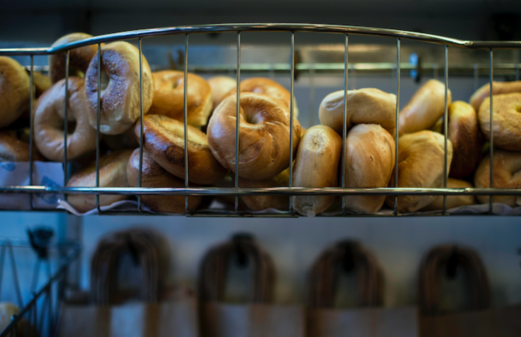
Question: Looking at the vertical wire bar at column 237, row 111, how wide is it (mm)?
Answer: around 4 millimetres

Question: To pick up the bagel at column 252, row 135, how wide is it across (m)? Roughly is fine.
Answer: around 0.11 metres

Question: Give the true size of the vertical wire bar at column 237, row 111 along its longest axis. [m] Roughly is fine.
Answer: around 0.21 metres

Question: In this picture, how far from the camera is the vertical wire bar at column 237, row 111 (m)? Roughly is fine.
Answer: around 0.44 metres

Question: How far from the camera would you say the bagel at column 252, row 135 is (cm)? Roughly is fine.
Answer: around 45 centimetres

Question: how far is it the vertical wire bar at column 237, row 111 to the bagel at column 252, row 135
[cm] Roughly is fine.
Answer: around 4 centimetres

